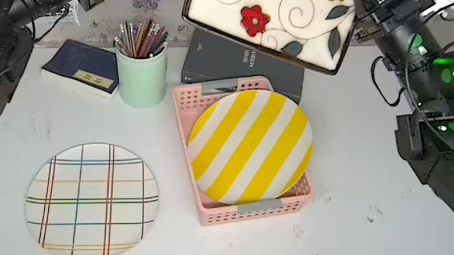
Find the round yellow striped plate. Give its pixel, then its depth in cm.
(243, 148), 98.7 cm
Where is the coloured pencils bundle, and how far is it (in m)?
(135, 41), 1.057 m
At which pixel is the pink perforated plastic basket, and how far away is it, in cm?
(189, 97), 105.9 cm
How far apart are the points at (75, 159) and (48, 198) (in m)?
0.097
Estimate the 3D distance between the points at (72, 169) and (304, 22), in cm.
58.9
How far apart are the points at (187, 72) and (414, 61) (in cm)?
60.3
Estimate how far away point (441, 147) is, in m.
0.550
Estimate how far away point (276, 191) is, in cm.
91.1
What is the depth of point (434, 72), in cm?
54.2
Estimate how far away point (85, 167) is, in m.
1.005
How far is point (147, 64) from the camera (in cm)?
100.0
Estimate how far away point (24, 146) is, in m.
1.075
